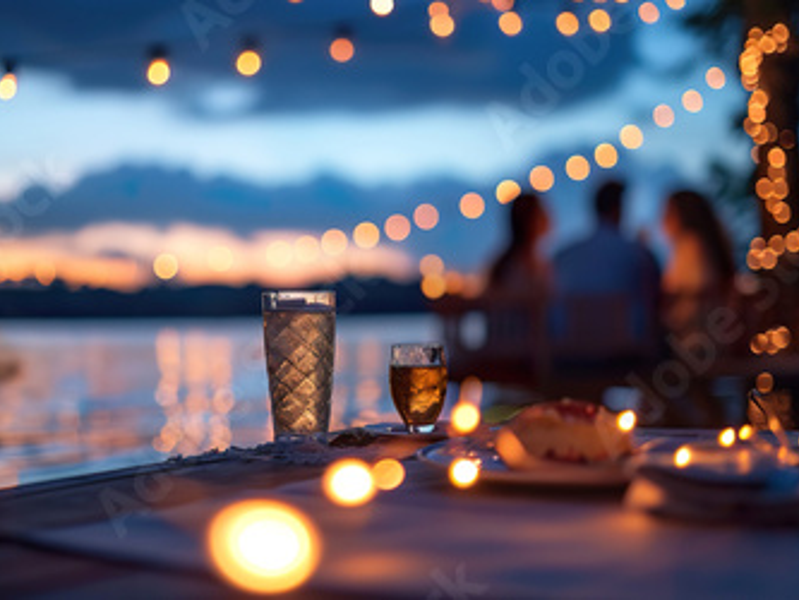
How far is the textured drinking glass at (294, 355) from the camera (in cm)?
181.8
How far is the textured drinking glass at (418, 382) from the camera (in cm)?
170.7
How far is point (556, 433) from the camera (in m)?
1.103
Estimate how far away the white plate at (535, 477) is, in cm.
102.2
